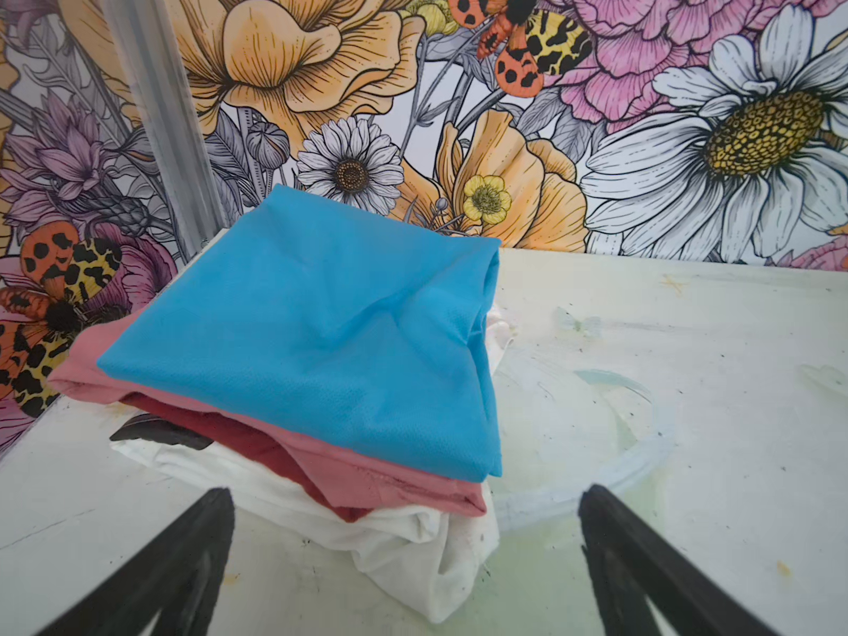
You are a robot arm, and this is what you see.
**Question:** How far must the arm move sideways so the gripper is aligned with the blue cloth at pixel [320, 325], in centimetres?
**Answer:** Just about 4.8 cm to the left.

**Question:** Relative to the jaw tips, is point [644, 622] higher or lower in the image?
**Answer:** Point [644, 622] is lower in the image.

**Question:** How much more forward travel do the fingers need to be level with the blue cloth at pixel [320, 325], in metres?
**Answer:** 0.103 m.

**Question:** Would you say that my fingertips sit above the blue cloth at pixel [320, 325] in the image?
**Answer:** No.

